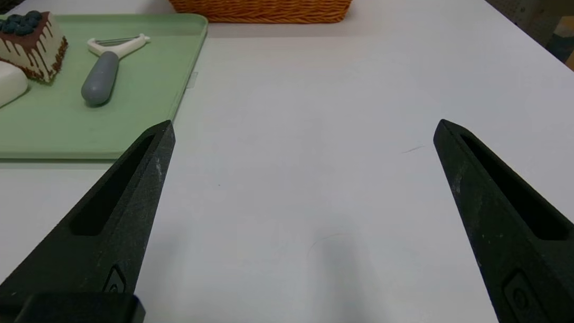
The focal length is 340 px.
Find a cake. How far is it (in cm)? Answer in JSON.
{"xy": [25, 39], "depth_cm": 32.5}
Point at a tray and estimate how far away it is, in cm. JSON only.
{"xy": [44, 127], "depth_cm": 29.5}
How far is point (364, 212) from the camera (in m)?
0.226
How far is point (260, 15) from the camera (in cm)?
44.4
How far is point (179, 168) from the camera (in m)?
0.259
